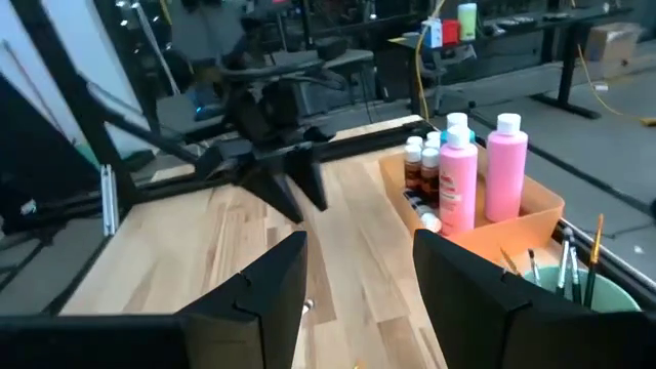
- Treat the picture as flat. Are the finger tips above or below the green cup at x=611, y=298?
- above
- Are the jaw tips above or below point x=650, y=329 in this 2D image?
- above
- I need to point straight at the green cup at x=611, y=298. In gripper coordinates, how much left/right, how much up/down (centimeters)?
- right by 21.0 cm and down by 12.2 cm
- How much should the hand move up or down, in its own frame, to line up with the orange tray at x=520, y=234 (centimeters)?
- down by 15.3 cm
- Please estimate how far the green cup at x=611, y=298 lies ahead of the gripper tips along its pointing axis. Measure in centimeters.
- 11.8 cm
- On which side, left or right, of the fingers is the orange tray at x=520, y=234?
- right
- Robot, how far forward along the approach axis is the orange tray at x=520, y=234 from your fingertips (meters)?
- 0.280 m
